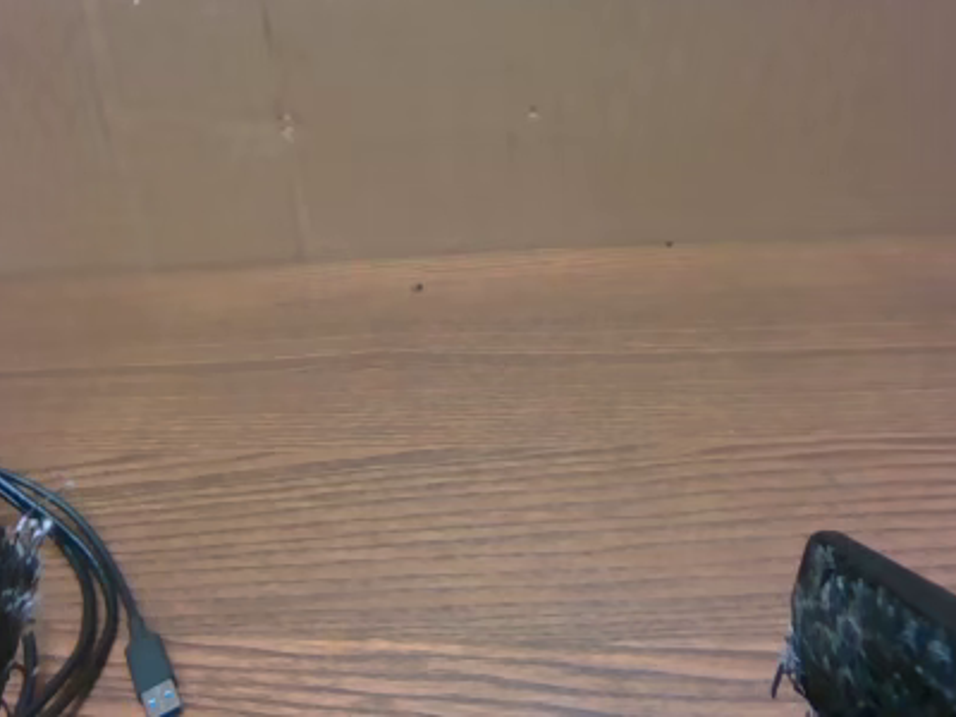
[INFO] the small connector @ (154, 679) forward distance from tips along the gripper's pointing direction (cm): 13.1
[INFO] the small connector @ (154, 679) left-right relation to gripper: left
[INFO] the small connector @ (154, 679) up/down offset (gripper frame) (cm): 18.7 down
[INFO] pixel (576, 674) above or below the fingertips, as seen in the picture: below
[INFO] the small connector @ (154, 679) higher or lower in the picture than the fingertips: lower
